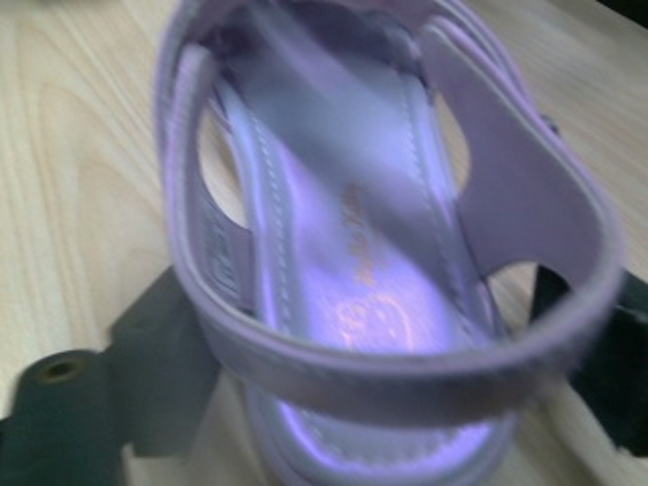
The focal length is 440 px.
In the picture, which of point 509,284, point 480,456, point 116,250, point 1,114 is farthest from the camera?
point 1,114

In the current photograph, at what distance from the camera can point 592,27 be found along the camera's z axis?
15.6 cm

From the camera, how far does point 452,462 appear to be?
0.07 meters

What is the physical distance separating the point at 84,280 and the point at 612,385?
118 mm

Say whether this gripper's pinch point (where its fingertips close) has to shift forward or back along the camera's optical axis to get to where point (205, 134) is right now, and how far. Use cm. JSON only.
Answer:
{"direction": "forward", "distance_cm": 2.3}

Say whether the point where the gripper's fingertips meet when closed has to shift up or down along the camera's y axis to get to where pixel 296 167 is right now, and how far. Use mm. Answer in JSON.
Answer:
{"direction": "up", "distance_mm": 25}

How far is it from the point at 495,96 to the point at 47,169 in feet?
0.42

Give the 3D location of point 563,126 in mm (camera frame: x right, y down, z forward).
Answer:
(75, -36, 133)

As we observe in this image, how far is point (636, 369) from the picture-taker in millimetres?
60

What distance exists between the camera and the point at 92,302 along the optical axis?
112 mm

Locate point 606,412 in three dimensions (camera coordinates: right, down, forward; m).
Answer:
(0.045, 0.027, 0.068)

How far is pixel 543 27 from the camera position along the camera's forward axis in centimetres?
15.7

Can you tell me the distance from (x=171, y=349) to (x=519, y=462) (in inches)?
2.92

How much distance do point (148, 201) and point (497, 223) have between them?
9.4 centimetres

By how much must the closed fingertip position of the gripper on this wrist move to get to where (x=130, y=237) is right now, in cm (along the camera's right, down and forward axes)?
(-6.6, -0.8, 0.9)

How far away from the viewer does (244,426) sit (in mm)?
90

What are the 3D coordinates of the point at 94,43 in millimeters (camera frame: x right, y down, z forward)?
(-85, -74, 165)

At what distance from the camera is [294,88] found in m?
0.11

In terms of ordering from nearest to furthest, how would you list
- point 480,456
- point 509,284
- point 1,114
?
point 480,456 → point 509,284 → point 1,114

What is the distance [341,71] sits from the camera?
0.11 metres

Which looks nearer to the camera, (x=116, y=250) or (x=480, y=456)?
(x=480, y=456)

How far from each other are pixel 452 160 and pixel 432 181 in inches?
0.77

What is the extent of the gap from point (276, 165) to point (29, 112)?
0.320 feet

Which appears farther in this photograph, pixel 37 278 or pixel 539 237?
pixel 37 278

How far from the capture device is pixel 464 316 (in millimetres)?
89

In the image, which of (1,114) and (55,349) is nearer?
(55,349)

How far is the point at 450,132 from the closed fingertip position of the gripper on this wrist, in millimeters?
45
